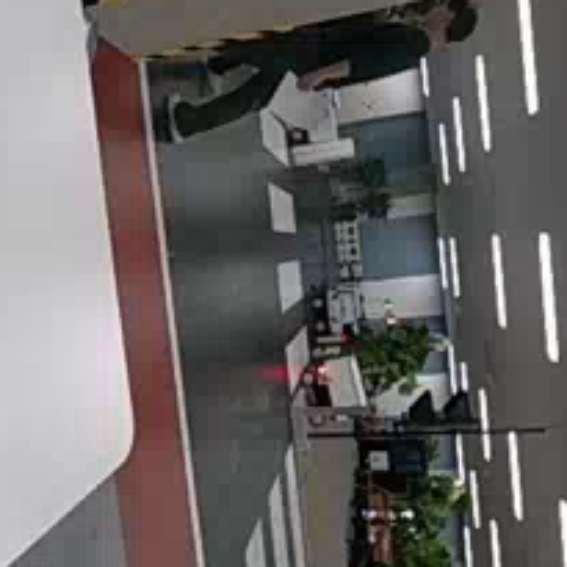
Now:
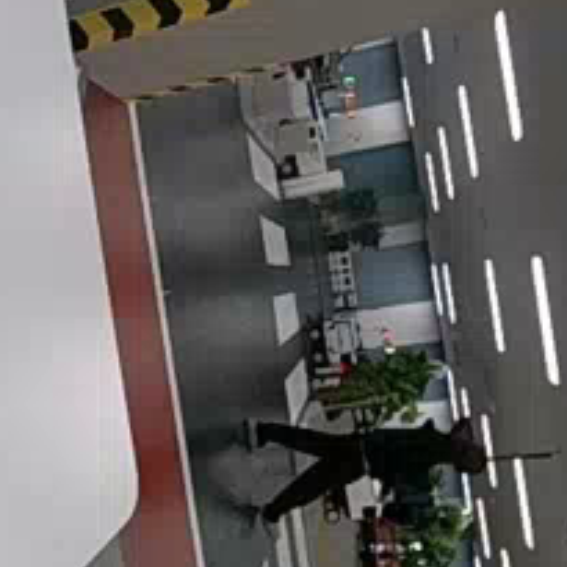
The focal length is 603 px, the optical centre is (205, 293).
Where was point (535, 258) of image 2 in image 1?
[542, 235]
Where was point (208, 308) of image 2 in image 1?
[212, 274]
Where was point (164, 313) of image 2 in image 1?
[168, 275]
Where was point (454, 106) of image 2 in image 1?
[471, 76]
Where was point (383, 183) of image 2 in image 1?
[394, 153]
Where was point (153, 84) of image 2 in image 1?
[164, 43]
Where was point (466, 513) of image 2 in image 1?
[458, 484]
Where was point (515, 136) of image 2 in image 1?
[531, 110]
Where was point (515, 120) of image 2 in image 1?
[532, 93]
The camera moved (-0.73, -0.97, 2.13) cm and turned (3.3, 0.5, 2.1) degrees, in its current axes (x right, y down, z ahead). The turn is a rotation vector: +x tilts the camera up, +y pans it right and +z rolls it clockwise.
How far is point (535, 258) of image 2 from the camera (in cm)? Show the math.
Match in image 1: (542, 235)
Lens distortion: small
Without the rotation = (542, 235) rotated by (-3.3, -0.5, -2.1) degrees = (532, 258)
Shift in x = 532 - 535 = -3 px, too small to triangulate
Estimated depth ~ 591.8 cm
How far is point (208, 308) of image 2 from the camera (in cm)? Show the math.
Match in image 1: (212, 274)
Lens distortion: small
Without the rotation = (212, 274) rotated by (-3.3, -0.5, -2.1) degrees = (207, 309)
Shift in x = 207 - 208 = -1 px, too small to triangulate
Estimated depth ~ 412.2 cm
